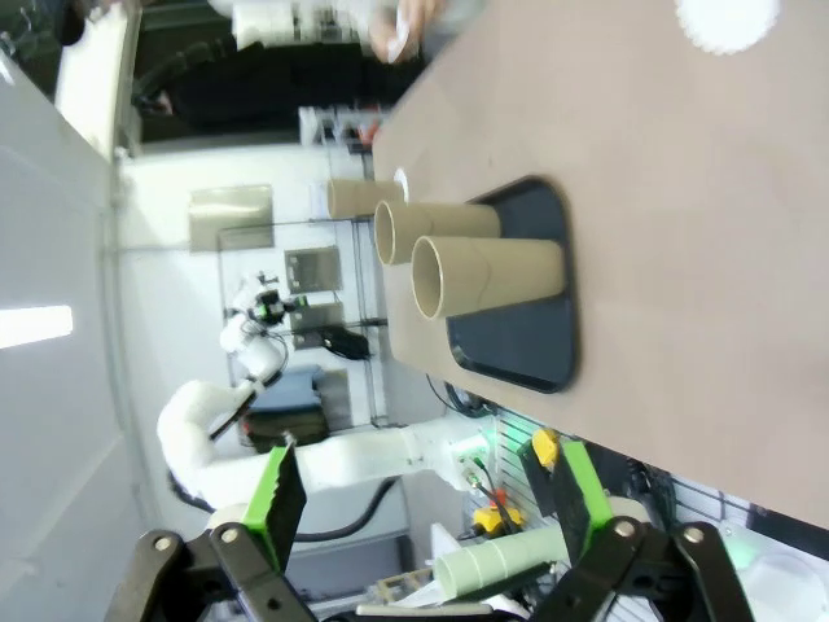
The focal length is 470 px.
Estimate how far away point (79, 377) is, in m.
2.844
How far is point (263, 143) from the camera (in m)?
4.113
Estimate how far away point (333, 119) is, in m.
3.028
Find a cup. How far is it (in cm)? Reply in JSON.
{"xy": [402, 223], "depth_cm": 56.4}
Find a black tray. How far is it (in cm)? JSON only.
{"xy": [522, 344], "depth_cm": 61.7}
